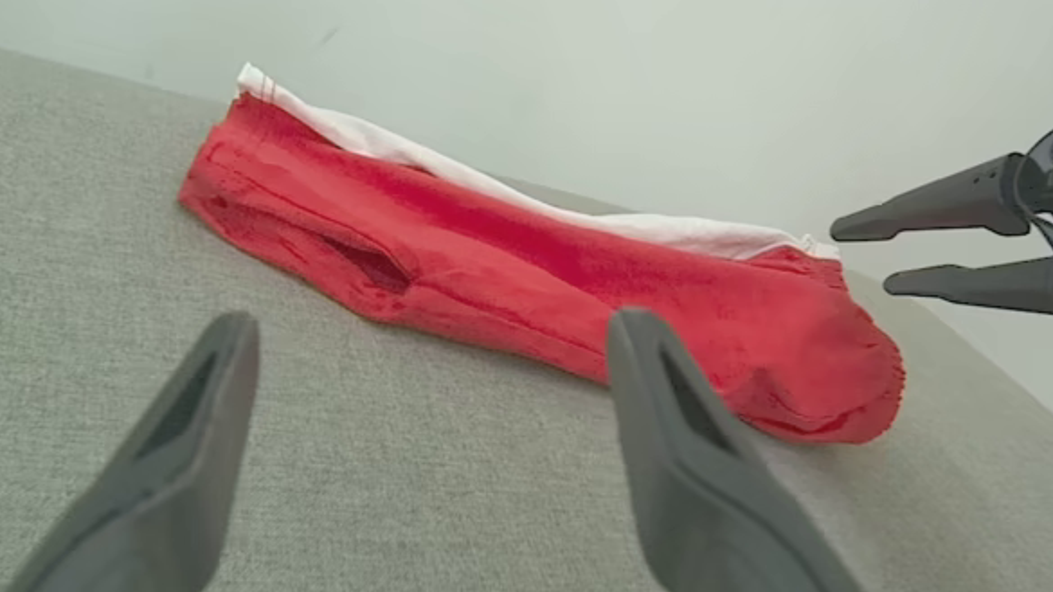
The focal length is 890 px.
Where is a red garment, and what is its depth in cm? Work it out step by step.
Location: (458, 265)
Endpoints: (190, 170), (903, 376)
Span in pixels = √((903 - 190)² + (376 - 170)²) = 742 px
Actual span ≈ 28.2 cm
Depth = focal length · actual span / span in pixels = 890 · 28.2 / 742 = 33.8 cm
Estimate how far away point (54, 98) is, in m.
0.380
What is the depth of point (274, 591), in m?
0.206
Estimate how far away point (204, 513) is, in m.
0.082
